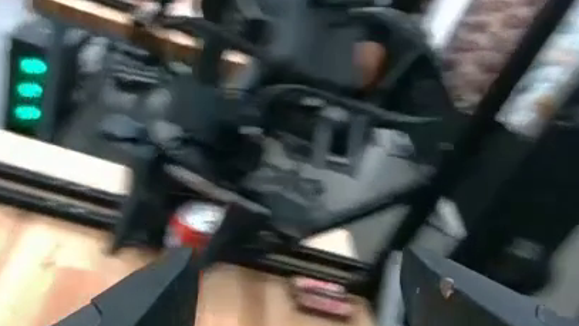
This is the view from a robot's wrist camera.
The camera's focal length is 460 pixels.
(1) Which is at less depth: the surface at (137,9) or the surface at (2,241)? Use a full sentence.
Solution: Out of the surface at (137,9) and the surface at (2,241), closest to the camera is the surface at (2,241).
(2) Which one is closer up, the surface at (538,7) or the surface at (177,41)? Use a full sentence.
Solution: For the surface at (538,7) versus the surface at (177,41), closer to the camera is the surface at (538,7).
(3) the surface at (77,274) further from lens than the surface at (381,282)
Solution: No
